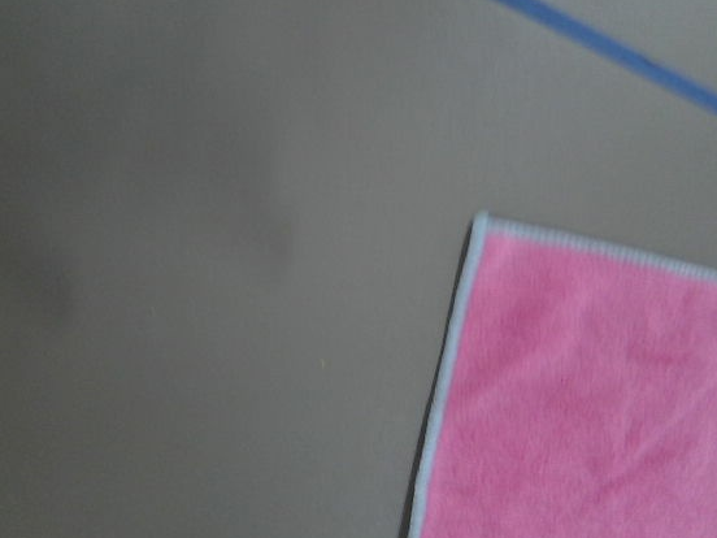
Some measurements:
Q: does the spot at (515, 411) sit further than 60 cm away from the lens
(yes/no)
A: No.
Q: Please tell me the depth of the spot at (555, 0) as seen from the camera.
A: Roughly 29.3 cm.
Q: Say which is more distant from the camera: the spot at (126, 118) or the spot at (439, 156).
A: The spot at (439, 156).
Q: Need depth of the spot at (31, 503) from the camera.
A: Roughly 24.7 cm.
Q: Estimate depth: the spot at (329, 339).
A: Roughly 27.7 cm.
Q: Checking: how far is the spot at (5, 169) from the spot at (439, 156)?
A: Roughly 18.4 cm.
